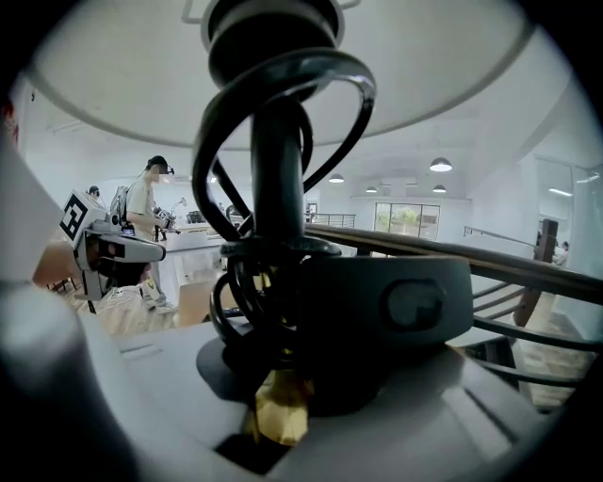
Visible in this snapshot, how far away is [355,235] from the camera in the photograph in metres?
0.561

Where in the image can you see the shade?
(433, 58)

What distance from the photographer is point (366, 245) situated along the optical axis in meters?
0.528

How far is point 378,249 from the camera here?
49.4cm

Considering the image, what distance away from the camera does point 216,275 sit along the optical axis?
2.503 m

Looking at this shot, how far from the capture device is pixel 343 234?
0.605m
